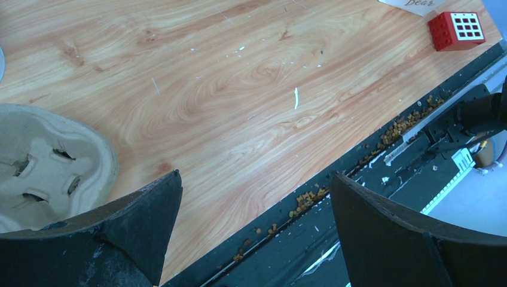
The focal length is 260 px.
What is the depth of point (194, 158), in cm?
32.6
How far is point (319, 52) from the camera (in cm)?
41.2
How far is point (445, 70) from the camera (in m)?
0.50
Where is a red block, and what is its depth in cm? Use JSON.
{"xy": [457, 32], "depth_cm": 47.7}
